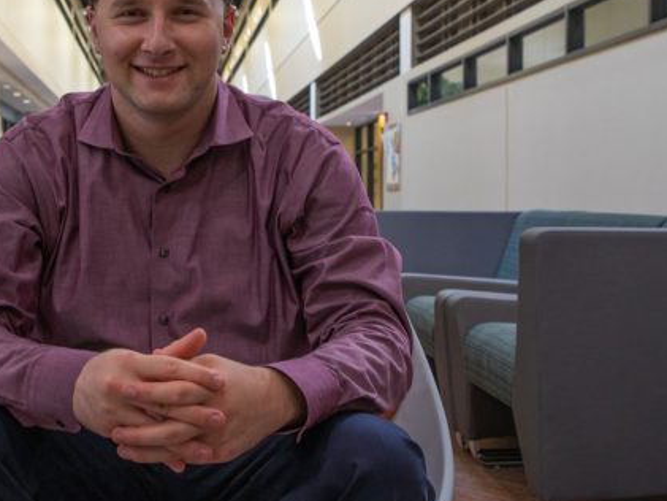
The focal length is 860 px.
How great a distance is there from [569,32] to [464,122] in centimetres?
231

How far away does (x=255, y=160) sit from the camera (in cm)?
137

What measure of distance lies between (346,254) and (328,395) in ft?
0.87

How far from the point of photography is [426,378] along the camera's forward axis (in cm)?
137

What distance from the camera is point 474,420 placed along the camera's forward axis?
318 centimetres

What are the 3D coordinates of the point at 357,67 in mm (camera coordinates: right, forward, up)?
(353, 13986, 2972)

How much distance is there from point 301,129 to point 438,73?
8738 mm

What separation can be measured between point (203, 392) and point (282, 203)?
415 mm

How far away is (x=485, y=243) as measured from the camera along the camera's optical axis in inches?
182

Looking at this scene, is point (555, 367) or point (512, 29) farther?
point (512, 29)

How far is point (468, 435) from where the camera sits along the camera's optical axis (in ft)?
10.5

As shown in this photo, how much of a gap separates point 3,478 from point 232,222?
20.3 inches

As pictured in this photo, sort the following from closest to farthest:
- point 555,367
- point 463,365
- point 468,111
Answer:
point 555,367 → point 463,365 → point 468,111

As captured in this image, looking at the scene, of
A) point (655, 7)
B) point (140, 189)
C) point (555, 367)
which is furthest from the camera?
point (655, 7)

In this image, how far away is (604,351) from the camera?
7.69 ft

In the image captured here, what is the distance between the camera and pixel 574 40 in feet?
21.9

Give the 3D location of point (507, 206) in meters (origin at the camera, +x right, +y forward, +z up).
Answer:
(1.50, 7.97, 0.40)

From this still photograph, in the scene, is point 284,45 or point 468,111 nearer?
point 468,111

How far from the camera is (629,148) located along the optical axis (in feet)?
19.1

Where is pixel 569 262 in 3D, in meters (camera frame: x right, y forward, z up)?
(0.57, 2.28, -0.02)

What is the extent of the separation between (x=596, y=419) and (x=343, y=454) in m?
1.50

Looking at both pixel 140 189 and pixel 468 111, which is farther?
pixel 468 111

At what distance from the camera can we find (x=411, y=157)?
10795 millimetres
